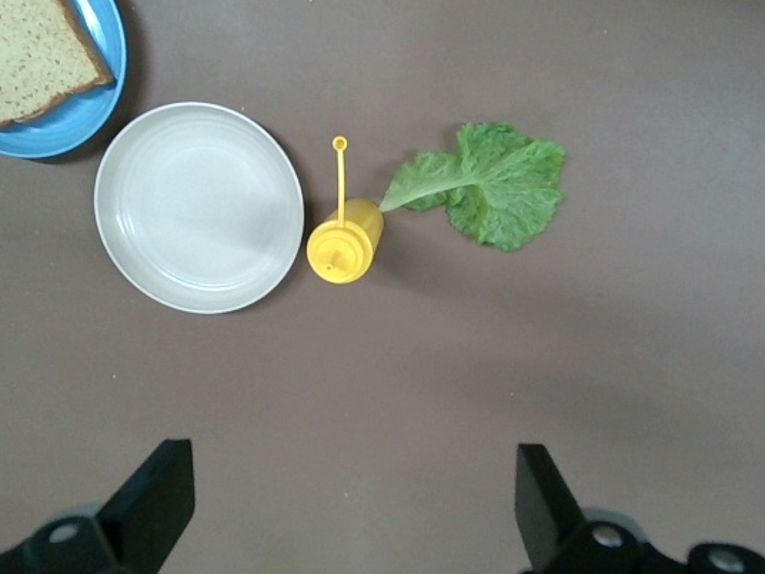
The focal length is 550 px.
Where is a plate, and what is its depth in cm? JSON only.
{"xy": [197, 192], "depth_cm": 52.9}
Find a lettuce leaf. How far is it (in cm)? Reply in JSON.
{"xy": [495, 187], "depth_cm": 50.7}
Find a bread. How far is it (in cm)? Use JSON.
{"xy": [16, 52], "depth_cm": 48.8}
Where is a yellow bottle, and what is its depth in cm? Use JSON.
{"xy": [343, 242], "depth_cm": 38.8}
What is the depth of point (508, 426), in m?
0.582
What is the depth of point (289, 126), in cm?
52.1
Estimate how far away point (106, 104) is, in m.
0.506
